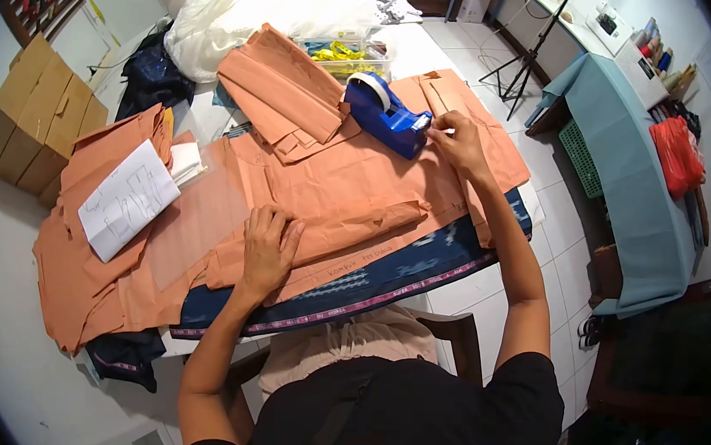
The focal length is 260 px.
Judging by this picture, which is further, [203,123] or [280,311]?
[203,123]

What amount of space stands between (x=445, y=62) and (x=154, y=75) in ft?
2.363

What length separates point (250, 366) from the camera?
54.1 centimetres

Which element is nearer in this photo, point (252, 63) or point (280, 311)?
point (280, 311)

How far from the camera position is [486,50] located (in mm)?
1530

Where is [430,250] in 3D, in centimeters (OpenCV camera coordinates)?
(11.9, 4.4, 40.3)

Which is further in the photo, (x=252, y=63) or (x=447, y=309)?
(x=447, y=309)

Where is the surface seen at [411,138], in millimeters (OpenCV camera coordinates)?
(91, -136, 409)

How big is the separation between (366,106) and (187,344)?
52.2cm

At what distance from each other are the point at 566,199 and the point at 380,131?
1.529 meters

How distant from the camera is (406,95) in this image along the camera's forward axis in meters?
0.489

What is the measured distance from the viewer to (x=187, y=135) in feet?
1.454

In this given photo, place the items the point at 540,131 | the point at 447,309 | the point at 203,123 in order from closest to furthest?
the point at 203,123 < the point at 447,309 < the point at 540,131

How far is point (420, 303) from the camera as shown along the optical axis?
1.096 metres

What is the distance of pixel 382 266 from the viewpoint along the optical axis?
0.397m

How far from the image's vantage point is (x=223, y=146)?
443 millimetres

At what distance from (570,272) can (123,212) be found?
190.2cm

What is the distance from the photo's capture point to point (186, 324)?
1.174 ft

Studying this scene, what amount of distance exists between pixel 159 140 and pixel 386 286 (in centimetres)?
50.7

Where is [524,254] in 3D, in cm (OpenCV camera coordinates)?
(25.0, 4.9, 33.0)

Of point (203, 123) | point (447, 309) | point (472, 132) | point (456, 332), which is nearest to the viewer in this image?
point (472, 132)

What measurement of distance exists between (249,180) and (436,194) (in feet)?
1.045

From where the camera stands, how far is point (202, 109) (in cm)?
47.0
